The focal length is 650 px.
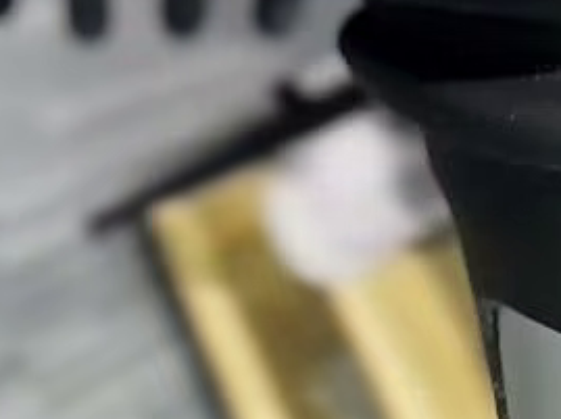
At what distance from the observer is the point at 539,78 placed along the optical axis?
0.087m

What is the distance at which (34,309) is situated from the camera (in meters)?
0.586

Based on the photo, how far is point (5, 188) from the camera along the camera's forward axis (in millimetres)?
591

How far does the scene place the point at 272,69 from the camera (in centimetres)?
80.2

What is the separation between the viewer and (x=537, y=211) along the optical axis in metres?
0.095

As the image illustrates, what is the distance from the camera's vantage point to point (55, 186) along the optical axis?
62.0 centimetres

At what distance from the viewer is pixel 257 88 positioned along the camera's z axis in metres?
0.784

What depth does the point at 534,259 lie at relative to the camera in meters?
0.100

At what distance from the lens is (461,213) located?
109 millimetres
